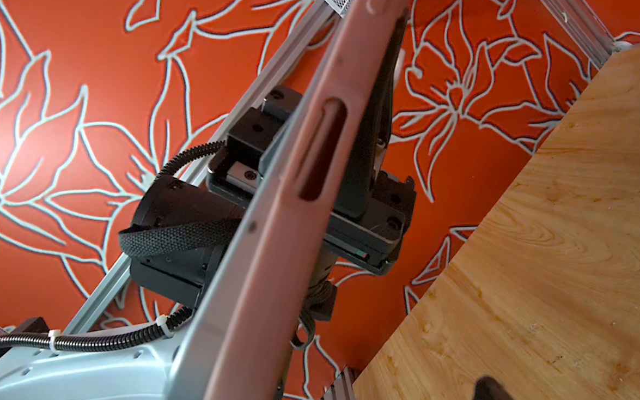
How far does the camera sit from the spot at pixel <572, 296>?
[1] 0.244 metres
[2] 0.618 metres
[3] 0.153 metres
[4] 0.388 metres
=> 4
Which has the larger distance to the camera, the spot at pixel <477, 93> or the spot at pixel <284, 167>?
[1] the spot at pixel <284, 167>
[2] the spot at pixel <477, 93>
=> 2
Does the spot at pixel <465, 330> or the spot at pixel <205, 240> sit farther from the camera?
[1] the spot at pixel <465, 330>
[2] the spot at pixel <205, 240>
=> 1
